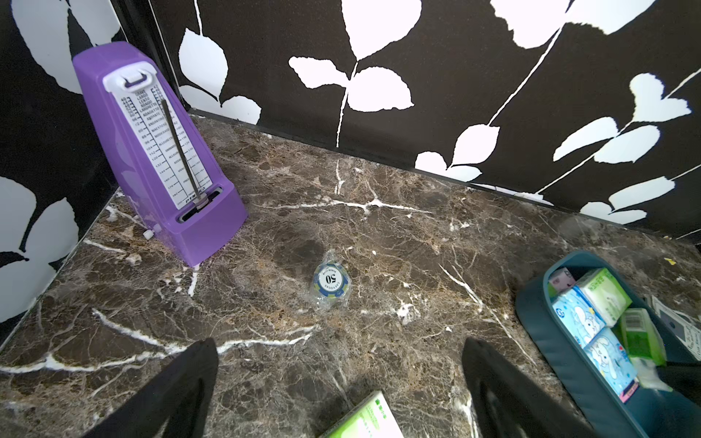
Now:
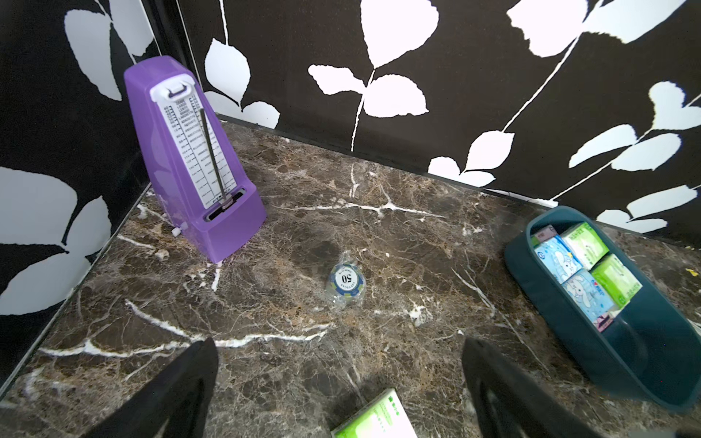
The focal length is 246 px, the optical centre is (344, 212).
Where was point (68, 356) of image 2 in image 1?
[27, 373]
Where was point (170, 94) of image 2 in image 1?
[127, 84]
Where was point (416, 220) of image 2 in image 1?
[403, 216]
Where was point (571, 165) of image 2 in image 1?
[555, 159]
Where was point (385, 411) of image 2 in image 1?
[371, 415]
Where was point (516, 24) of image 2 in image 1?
[499, 14]
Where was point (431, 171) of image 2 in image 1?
[417, 166]
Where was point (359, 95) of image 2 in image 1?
[343, 89]
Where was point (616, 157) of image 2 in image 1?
[598, 150]
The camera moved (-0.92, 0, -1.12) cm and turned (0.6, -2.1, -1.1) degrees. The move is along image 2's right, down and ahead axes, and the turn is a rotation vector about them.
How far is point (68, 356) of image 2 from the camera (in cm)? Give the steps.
In image 1: (27, 373)
Lens distortion: small, but non-square pixels can throw off triangulation
Depth ≈ 24.0 cm
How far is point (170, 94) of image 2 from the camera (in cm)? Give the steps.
In image 1: (127, 84)
Lens distortion: small, but non-square pixels can throw off triangulation
Depth ≈ 18.3 cm
